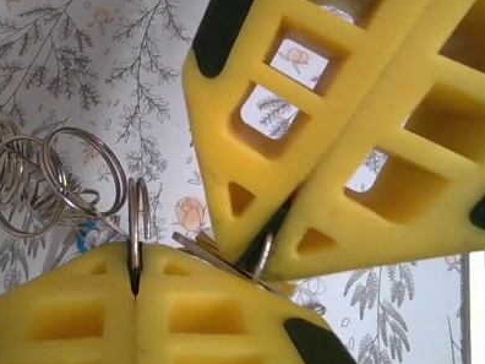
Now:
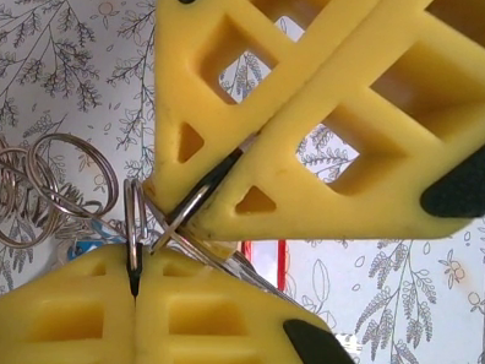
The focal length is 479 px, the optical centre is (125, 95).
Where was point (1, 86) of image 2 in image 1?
[9, 91]
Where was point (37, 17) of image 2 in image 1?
[39, 28]
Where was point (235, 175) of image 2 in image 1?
moved
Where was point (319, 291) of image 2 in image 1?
hidden
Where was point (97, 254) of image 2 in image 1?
on the gripper
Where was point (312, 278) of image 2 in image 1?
hidden
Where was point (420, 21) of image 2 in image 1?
moved
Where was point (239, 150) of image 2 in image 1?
moved
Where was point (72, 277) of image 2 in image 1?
on the gripper
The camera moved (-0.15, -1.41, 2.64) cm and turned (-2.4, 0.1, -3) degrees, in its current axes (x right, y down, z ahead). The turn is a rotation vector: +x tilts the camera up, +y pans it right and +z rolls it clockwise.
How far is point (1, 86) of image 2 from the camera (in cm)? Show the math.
In image 1: (9, 91)
Lens distortion: small
Corrected for the turn = (9, 91) rotated by (2.4, -0.1, 3) degrees = (9, 65)
Disparity in y = 65 - 86 = -21 px
Pixels from centre = 65 - 95 = -30 px
Depth = (focal length · move down - pixels from centre · move ahead) / disparity = (479 · (-1.41) - (-30) · 2.64) / (-21) = (-675.39 - (-79.2)) / (-21) = -596.19 / (-21) = 28.4 cm
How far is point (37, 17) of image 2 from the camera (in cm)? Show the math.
In image 1: (39, 28)
Lens distortion: small
Corrected for the turn = (39, 28) rotated by (2.4, -0.1, 3) degrees = (42, 3)
Disparity in y = 3 - 17 = -14 px
Pixels from centre = 3 - 95 = -92 px
Depth = (focal length · move down - pixels from centre · move ahead) / disparity = (479 · (-1.41) - (-92) · 2.64) / (-14) = (-675.39 - (-242.88)) / (-14) = -432.51 / (-14) = 30.9 cm
